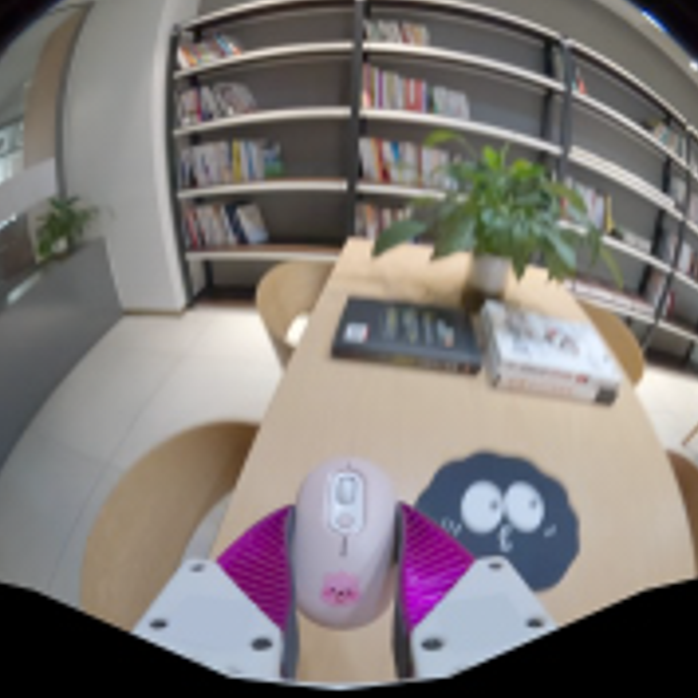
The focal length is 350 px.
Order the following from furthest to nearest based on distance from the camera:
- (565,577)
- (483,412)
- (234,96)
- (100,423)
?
(234,96)
(100,423)
(483,412)
(565,577)

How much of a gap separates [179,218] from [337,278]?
1638 millimetres

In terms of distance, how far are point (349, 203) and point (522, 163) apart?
1.219 m

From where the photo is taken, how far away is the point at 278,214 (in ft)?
7.085

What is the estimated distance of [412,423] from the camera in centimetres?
46.1

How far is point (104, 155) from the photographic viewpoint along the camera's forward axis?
1527 mm

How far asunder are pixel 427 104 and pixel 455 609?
2.012 meters

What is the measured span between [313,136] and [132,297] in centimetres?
171.4

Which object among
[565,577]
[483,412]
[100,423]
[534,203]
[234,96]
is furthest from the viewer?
[234,96]

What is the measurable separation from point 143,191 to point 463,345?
6.893 feet

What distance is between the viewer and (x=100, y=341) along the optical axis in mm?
2023

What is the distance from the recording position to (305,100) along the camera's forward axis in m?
1.660

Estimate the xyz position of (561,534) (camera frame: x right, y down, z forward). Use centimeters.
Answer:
(26.1, 21.6, 31.0)

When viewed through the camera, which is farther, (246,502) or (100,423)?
(100,423)

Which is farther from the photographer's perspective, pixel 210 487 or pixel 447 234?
pixel 447 234

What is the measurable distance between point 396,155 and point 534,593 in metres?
1.945

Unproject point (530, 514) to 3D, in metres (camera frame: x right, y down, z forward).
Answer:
(0.221, 0.193, 0.337)

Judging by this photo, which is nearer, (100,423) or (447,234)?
(447,234)

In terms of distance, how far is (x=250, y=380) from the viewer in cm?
174.1

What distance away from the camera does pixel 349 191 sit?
170.6 centimetres

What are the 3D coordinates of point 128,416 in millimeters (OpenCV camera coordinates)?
(-1125, 320, 1475)

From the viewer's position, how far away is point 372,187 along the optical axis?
1.725 meters

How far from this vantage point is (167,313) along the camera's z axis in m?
2.252
